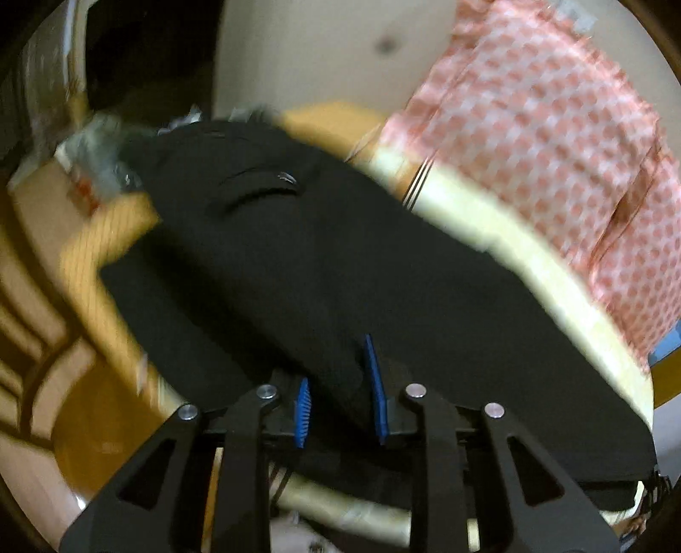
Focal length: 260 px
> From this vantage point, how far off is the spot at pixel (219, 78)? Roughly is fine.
About 56 cm.
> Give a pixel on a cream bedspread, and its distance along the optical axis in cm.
(532, 264), 30 cm
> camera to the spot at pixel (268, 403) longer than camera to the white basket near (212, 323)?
Not visible.
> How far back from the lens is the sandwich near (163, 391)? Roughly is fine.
Not in the image.
